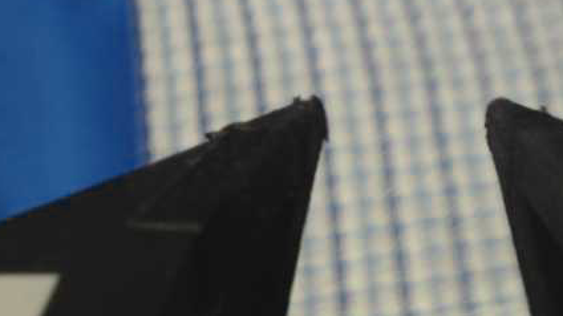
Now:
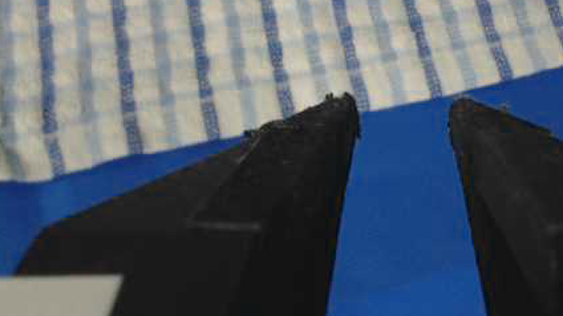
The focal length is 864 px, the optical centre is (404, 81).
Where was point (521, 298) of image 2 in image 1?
on the gripper
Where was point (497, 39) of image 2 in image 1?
out of view
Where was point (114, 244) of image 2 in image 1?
on the gripper
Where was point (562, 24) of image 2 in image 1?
out of view
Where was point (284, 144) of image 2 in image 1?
on the gripper
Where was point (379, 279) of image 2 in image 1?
out of view
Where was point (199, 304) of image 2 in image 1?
on the gripper
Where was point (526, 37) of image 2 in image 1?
out of view
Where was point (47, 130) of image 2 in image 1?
out of view
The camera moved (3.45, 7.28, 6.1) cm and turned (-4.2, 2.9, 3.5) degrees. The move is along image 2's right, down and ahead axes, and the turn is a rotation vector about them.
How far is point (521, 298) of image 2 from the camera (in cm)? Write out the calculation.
In image 1: it moves with the camera, so can't triangulate
Depth by eye ≈ 11.1 cm
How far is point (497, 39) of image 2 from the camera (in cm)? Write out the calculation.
In image 1: out of view, so can't triangulate
Depth by eye ≈ 32.7 cm
